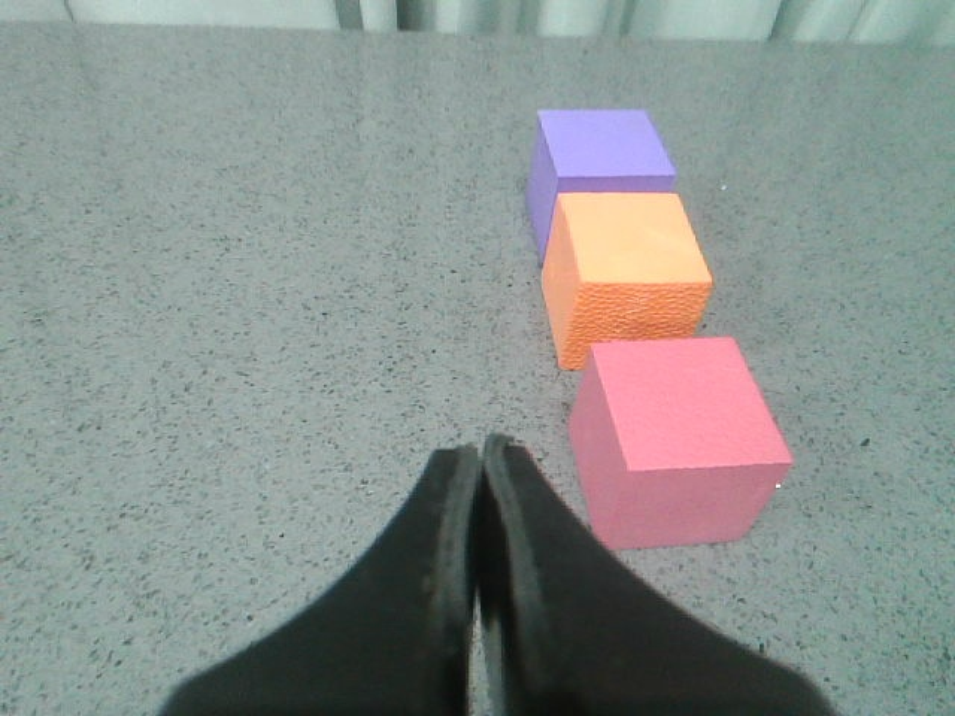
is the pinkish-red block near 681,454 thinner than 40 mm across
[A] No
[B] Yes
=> A
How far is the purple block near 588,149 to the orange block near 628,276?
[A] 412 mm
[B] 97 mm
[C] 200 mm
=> B
